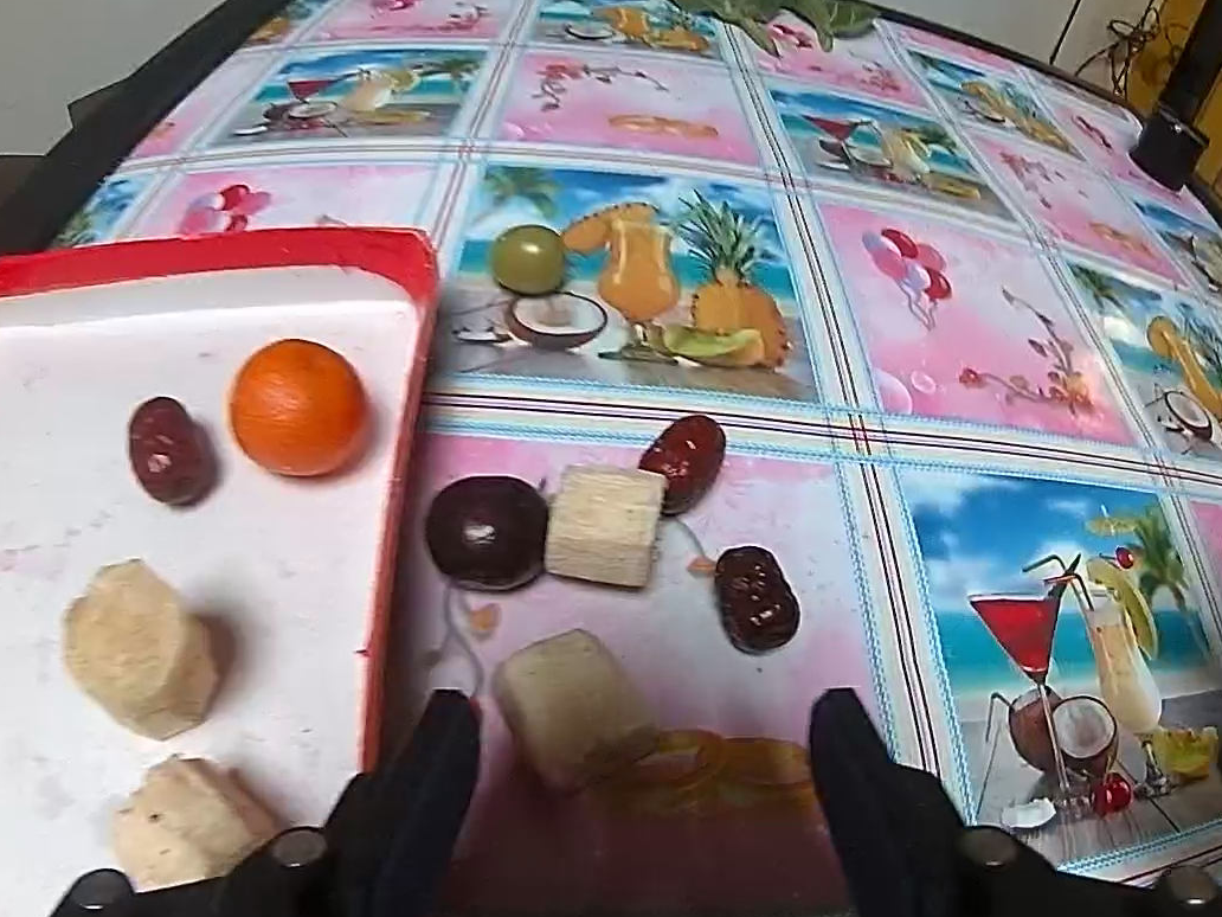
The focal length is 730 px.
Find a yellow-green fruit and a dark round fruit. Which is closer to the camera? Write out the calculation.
Yellow-green fruit: pixel (531, 255), depth ≈ 22.8 cm
Dark round fruit: pixel (484, 527), depth ≈ 16.4 cm
Compare the depths: 16.4 < 22.8
Answer: dark round fruit
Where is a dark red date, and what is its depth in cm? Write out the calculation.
Location: (688, 453)
Opposite edges: (658, 435), (710, 487)
Size in the image = √((710 - 658)² + (487 - 435)²) = 74 px
Real size ≈ 1.9 cm
Depth = focal length × real size / size in the image = 730 × 1.9 / 74 = 18.7 cm
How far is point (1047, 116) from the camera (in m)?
0.480
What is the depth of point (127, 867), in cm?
10.0
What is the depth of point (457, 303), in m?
0.234
